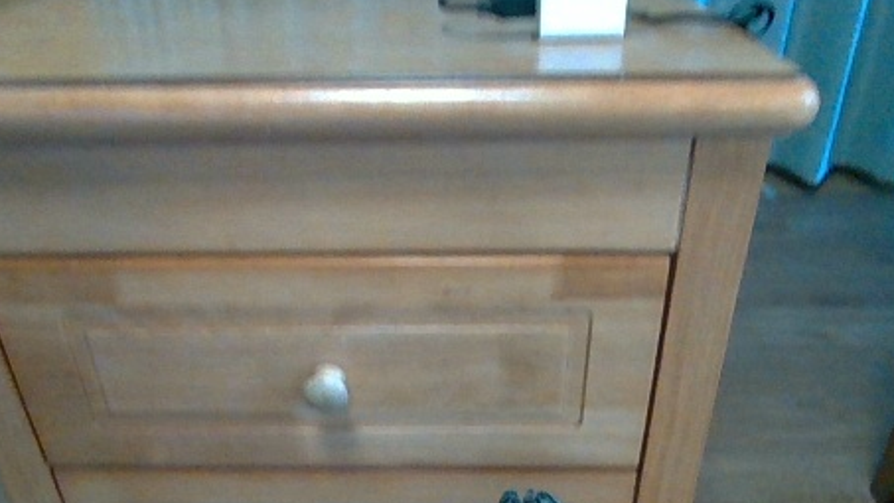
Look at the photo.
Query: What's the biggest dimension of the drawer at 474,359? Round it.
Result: My estimate is 0.37 m.
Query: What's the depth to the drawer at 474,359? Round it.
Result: Roughly 0.44 m from the viewpoint.
